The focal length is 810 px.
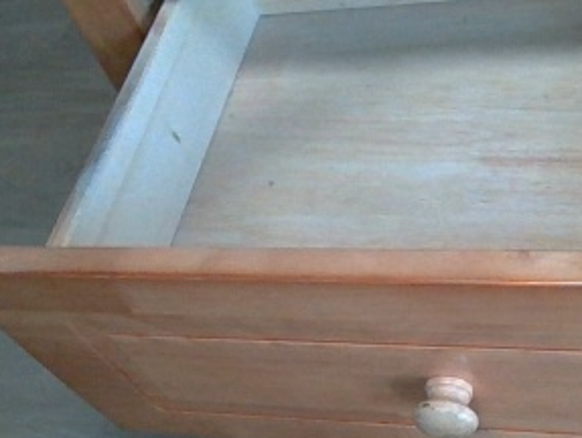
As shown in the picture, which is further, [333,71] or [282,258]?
[333,71]

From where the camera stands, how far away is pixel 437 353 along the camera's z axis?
287 millimetres

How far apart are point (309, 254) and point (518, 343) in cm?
7.8

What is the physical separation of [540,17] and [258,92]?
0.17 meters

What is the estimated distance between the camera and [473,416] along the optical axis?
29.0 centimetres

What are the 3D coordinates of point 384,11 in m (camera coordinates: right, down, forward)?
(0.060, -0.128, 0.521)

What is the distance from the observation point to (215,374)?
345 mm

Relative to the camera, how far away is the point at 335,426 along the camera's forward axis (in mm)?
362

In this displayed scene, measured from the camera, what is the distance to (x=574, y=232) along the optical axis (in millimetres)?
376

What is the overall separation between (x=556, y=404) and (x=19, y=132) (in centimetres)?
92.7

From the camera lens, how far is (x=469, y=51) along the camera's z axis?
0.47 meters

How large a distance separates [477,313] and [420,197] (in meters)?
0.16

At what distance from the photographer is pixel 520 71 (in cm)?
45.3

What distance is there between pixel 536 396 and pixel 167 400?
175 mm

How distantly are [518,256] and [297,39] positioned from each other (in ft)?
1.02

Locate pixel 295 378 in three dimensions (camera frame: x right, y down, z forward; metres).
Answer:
(0.002, 0.066, 0.331)

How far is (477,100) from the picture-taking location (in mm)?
449

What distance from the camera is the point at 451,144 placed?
43.5cm

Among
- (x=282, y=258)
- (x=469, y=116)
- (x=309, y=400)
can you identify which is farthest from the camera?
(x=469, y=116)

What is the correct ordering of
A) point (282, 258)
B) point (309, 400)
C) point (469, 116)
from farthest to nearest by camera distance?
1. point (469, 116)
2. point (309, 400)
3. point (282, 258)

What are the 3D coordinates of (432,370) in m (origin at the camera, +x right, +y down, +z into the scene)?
(0.053, 0.057, 0.297)

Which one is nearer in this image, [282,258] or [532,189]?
[282,258]
